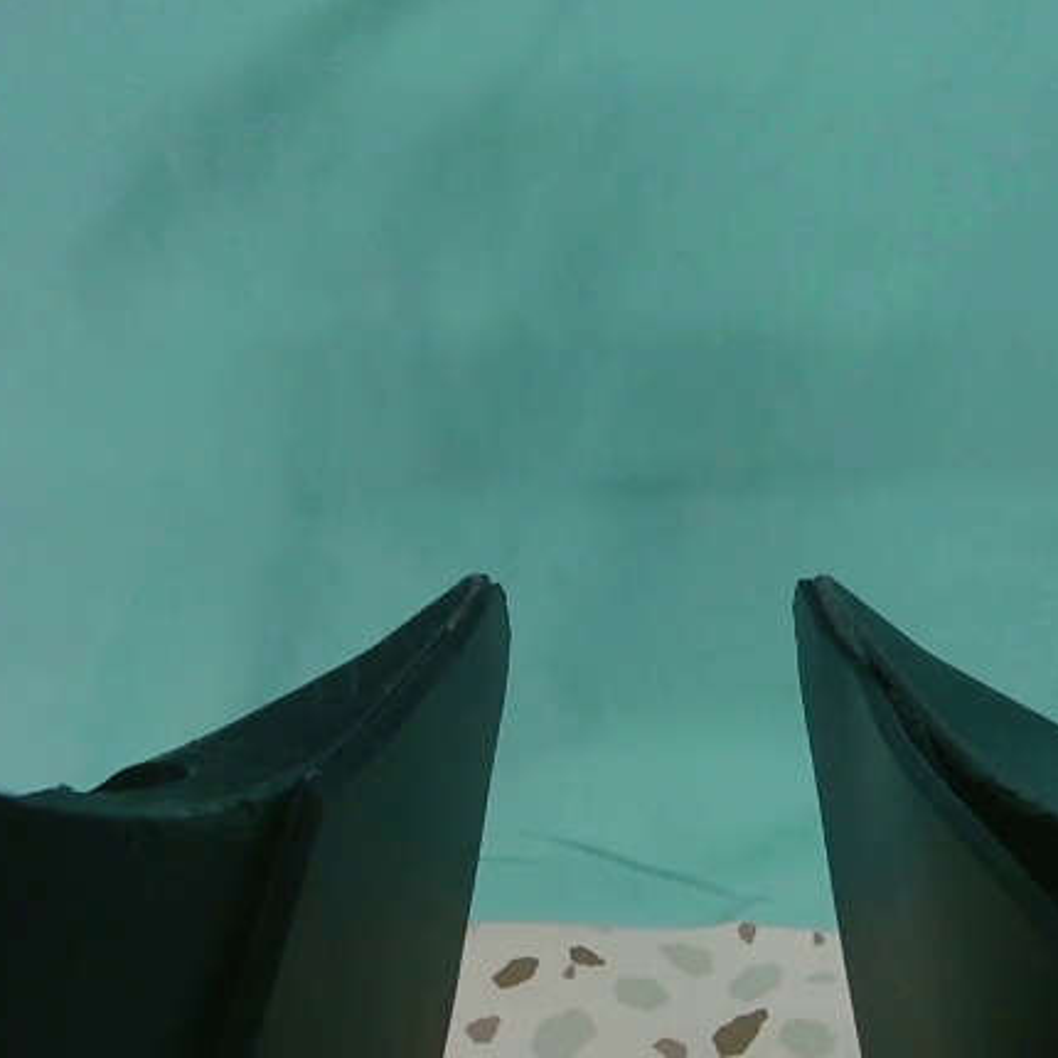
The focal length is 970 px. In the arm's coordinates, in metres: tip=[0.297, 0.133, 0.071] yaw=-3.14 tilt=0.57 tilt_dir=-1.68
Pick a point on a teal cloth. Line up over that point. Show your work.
Teal cloth: pixel (650, 252)
Where the gripper would land: (630, 476)
Error right in the image ≈ 0.004 m
Error up in the image ≈ 0.047 m
Image right, in the arm's axes = (cos(yaw), sin(yaw)) = (cos(-3.14), sin(-3.14)) = (-1.000, -0.002)
Image up, in the arm's axes = (-sin(yaw), cos(yaw)) = (0.002, -1.000)
Move = error right × image right + error up × image up = 0.004 × (-1.000, -0.002) + 0.047 × (0.002, -1.000) = (-0.004, -0.047) m
Target = tip + move = (0.297, 0.133) + (-0.004, -0.047) = (0.293, 0.086) m
Length of the move = √((-0.004)² + (-0.047)²) = 0.047 m
Lined up before moving (within 0.02 m)? 0.047 ≥ 0.02, so no
